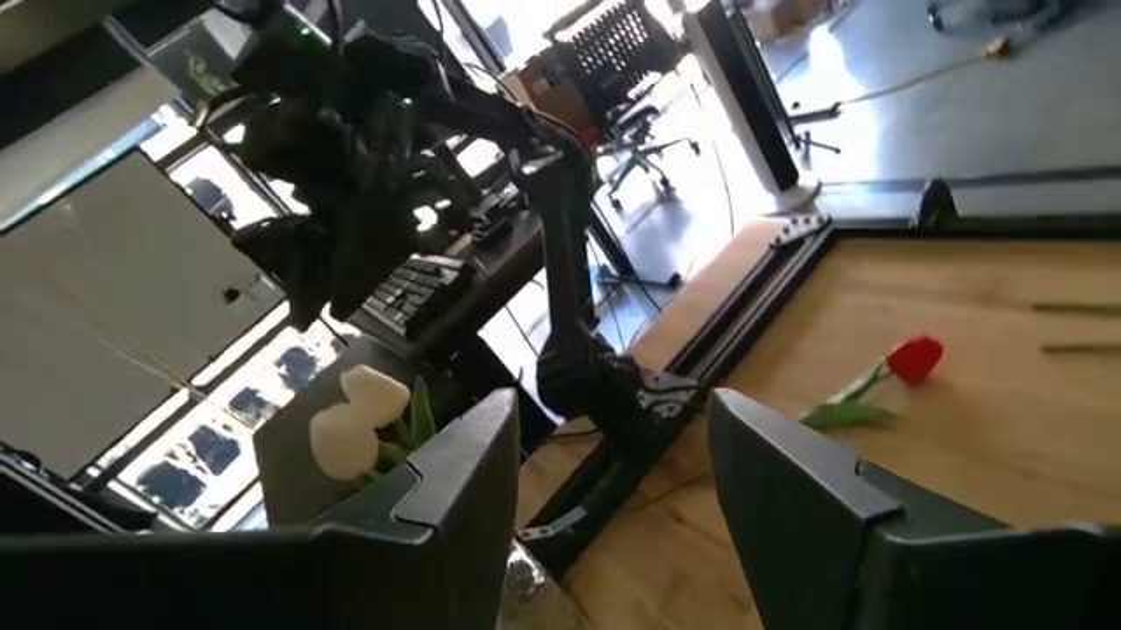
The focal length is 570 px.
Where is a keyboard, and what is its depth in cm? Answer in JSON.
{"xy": [426, 282], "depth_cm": 97.0}
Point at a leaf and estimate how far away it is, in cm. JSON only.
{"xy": [831, 417], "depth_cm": 51.7}
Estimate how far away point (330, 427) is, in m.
0.317
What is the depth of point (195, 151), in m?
2.933
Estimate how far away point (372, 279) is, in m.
0.380
